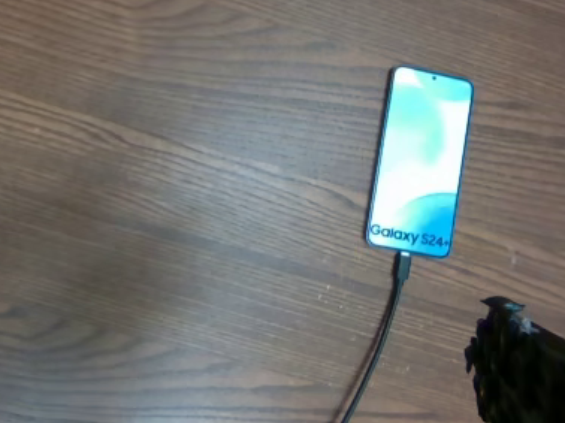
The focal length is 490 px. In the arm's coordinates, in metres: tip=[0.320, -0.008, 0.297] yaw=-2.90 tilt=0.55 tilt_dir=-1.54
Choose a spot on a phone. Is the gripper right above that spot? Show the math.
Phone: at (414, 198)
Where the gripper would land: (163, 237)
Gap right in the picture ≈ 0.211 m
Gap up in the picture ≈ 0.033 m
Picture right, in the arm's axes = (cos(yaw), sin(yaw)) = (cos(-2.90), sin(-2.90)) = (-0.971, -0.239)
Picture up, in the arm's axes = (-sin(yaw), cos(yaw)) = (0.239, -0.971)
Move = gap right * picture right + gap up * picture up = 0.211 * (-0.971, -0.239) + 0.033 * (0.239, -0.971) = (-0.197, -0.082) m
Target = tip + move = (0.320, -0.008) + (-0.197, -0.082) = (0.123, -0.090) m
Distance to move = sqrt((-0.197)^2 + (-0.082)^2) = 0.213 m
Lined up (within 0.02 m)? 0.213 >= 0.02, so no
